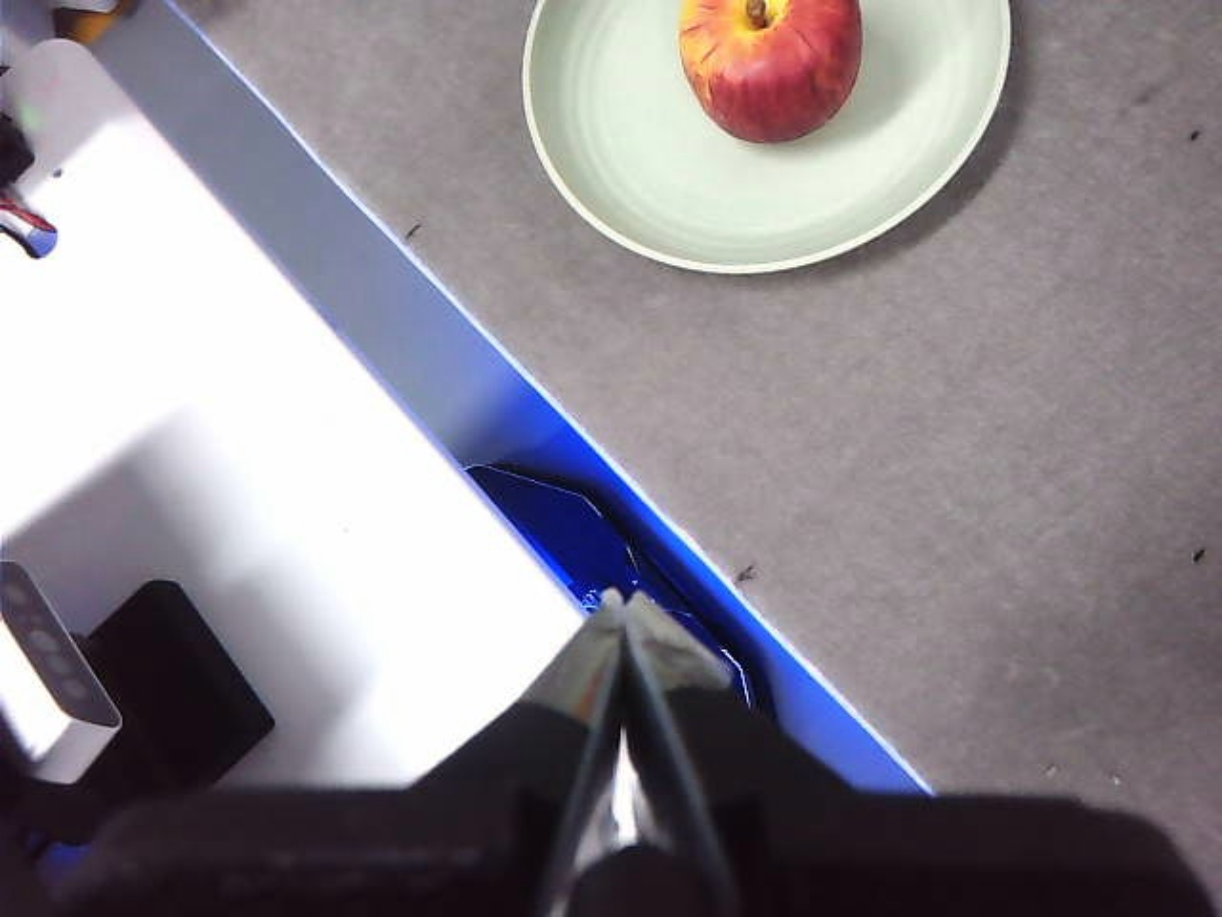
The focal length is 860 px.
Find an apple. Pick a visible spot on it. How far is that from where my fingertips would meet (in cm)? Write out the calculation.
Where the fingertips would meet: pixel (625, 622), depth ≈ 13.4 cm
Apple: pixel (770, 65), depth ≈ 32.0 cm
Ahead = object depth − fingertip depth = 32.0 − 13.4 = 18.6 cm
Right of the fingertips ≈ 5.3 cm
Down from the fingertips ≈ -17.0 cm
Distance = √(ahead² + right² + down²) = √(18.6² + 5.3² + (-17.0)²) = 25.7 cm
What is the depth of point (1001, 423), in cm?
33.5
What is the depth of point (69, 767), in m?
0.311
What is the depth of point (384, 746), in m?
0.359
